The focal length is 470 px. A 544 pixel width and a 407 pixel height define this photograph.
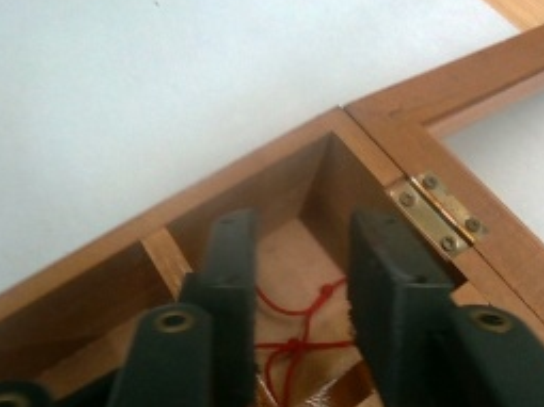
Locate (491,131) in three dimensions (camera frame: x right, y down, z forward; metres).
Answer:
(0.094, -0.031, 0.200)

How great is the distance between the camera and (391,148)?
135 mm

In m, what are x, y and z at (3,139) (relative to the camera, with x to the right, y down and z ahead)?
(-0.114, -0.027, 0.194)

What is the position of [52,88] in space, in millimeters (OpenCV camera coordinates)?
(-99, -52, 208)

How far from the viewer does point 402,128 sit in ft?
0.458

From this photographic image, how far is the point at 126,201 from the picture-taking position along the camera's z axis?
182 millimetres

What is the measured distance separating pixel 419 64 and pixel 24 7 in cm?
19.5

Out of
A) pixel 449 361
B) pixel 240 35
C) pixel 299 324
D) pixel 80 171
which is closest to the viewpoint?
pixel 449 361

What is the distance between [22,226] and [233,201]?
96 mm

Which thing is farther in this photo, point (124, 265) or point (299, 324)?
point (299, 324)

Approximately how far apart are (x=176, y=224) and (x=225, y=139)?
0.267ft

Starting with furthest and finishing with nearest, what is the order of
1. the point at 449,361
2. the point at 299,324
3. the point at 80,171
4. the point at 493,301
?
the point at 80,171 → the point at 299,324 → the point at 493,301 → the point at 449,361

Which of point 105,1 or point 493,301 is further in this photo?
point 105,1

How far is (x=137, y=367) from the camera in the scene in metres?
0.059

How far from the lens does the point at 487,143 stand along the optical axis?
0.198 meters

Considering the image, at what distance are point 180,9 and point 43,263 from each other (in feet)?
0.460

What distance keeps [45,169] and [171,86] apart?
0.065 m

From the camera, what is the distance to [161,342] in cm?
6.4

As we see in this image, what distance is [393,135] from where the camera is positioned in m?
0.138

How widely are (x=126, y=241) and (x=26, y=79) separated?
13.5cm

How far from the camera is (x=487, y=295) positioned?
0.371 feet

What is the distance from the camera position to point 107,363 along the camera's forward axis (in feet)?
0.490

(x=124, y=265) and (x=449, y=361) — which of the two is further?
(x=124, y=265)
